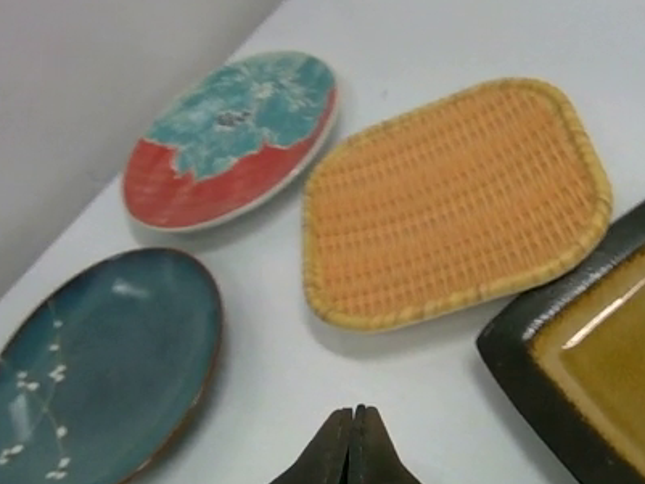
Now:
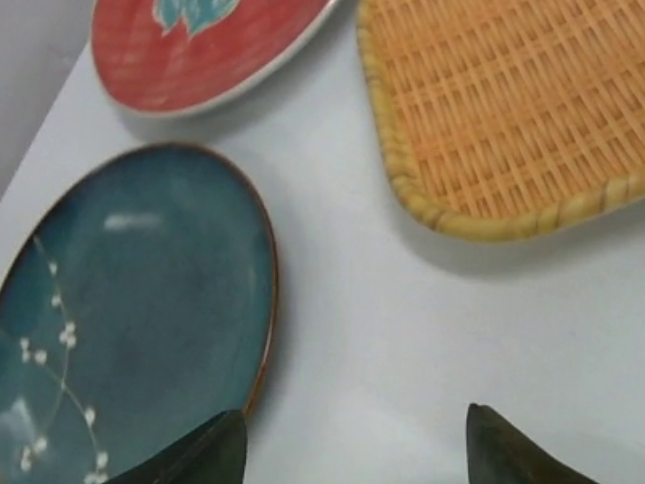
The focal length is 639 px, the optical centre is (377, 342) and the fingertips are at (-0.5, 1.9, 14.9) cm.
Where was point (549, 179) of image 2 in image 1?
[399, 298]
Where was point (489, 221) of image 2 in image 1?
[357, 317]
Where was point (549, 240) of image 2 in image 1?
[399, 338]
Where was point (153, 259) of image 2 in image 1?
[134, 326]
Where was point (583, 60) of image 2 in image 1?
[436, 232]
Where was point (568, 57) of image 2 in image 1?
[428, 229]
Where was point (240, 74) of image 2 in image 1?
[222, 211]
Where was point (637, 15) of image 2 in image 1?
[470, 211]
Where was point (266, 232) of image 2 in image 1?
[217, 312]
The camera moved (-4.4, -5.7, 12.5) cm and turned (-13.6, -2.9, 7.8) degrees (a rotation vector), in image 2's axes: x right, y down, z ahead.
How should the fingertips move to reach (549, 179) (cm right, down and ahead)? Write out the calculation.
Same point in image 1: (399, 298)
Lens distortion: small
With the camera's turn undone = (399, 298) rotated by (13.6, 2.9, -7.8) degrees = (416, 135)
Disparity in x = 416 - 549 = -133 px
Pixels from centre = 416 - 377 = 39 px
Depth = (focal length * move right - pixels from centre * move ahead) / disparity = (639 * (-4.4) - 39 * 12.5) / (-133) = (-2811.6 - 487.5) / (-133) = -3299.1 / (-133) = 24.8 cm
Right of the camera = (x - centre x) * depth / focal length = (549 - 377) * 24.8 / 639 = 6.7 cm
Down from the camera = (y - centre y) * depth / focal length = (179 - 342) * 24.8 / 639 = -6.3 cm
Offset = (right, down, depth) - fingertips = (6.7, -6.3, 24.8) - (-0.5, 1.9, 14.9) = (7.2, -8.2, 9.9) cm
If I closed now, would that point be between the fingertips? no
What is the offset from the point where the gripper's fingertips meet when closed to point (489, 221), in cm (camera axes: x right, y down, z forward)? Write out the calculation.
Same point in image 1: (357, 317)
Lens distortion: small
With the camera's turn undone = (357, 317) rotated by (13.6, 2.9, -7.8) degrees = (375, 162)
Disparity in x = 375 - 489 = -114 px
Pixels from centre = 375 - 377 = -2 px
Depth = (focal length * move right - pixels from centre * move ahead) / disparity = (639 * (-4.4) - (-2) * 12.5) / (-114) = (-2811.6 - (-25)) / (-114) = -2786.6 / (-114) = 24.4 cm
Right of the camera = (x - centre x) * depth / focal length = (489 - 377) * 24.4 / 639 = 4.3 cm
Down from the camera = (y - centre y) * depth / focal length = (221 - 342) * 24.4 / 639 = -4.6 cm
Offset = (right, down, depth) - fingertips = (4.3, -4.6, 24.4) - (-0.5, 1.9, 14.9) = (4.8, -6.5, 9.5) cm
If I closed now, would that point be between the fingertips? no
